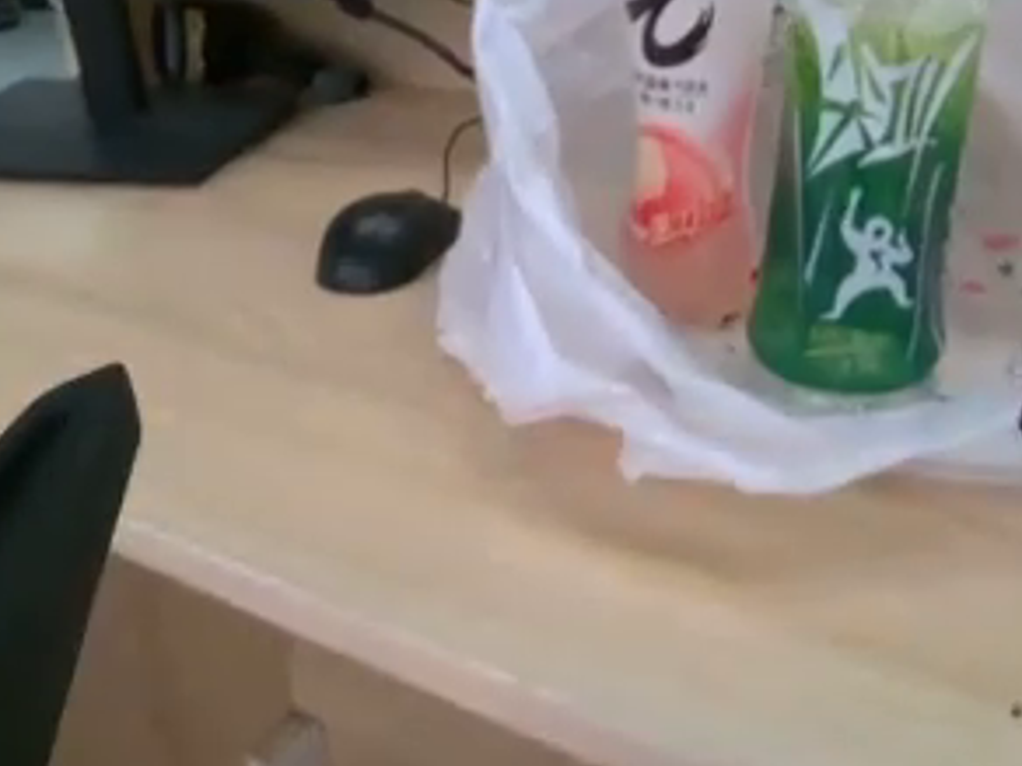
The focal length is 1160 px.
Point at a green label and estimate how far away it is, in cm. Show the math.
Position in the image: (880, 89)
Edge pixels: (777, 172), (954, 195)
Size in the image = sqrt((954 - 777)^2 + (195 - 172)^2) = 178 px
True size ≈ 5.6 cm
Depth = focal length * true size / size in the image = 1160 * 5.6 / 178 = 36.5 cm
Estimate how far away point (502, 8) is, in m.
0.474
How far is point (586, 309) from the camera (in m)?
0.396
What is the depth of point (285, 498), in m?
0.415
